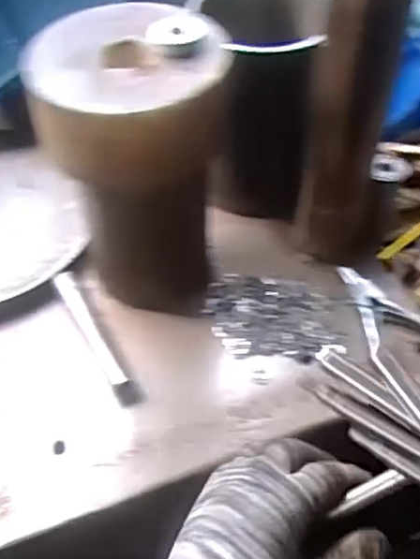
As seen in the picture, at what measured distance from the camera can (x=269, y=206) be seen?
2.153 feet

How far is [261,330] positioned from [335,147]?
6.60 inches

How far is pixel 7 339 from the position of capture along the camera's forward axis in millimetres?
605

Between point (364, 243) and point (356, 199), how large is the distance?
0.156 feet

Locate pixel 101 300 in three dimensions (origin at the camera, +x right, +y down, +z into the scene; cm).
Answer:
(-10.2, 2.0, 62.5)

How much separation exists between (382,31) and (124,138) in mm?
206

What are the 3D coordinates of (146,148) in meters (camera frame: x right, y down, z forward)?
(-0.045, -0.092, 0.479)

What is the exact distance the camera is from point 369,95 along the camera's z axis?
0.549 meters

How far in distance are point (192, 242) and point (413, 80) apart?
0.398 meters

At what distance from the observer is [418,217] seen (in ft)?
2.754

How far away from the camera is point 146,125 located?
0.465 metres

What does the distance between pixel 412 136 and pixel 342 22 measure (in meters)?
0.396

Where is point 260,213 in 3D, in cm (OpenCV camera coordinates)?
(4.9, -6.4, 66.0)

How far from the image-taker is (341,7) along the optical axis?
49.4 cm

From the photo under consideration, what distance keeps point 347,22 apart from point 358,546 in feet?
1.177

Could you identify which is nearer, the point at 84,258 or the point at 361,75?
the point at 361,75

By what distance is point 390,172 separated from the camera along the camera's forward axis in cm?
63.1

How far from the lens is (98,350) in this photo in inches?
22.43

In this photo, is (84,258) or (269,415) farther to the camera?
(84,258)

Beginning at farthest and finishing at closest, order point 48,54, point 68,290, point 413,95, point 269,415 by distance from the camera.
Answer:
1. point 413,95
2. point 68,290
3. point 269,415
4. point 48,54

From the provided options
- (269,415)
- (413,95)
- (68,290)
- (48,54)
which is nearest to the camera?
(48,54)

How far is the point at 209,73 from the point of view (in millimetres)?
484

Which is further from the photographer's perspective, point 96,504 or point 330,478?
point 96,504
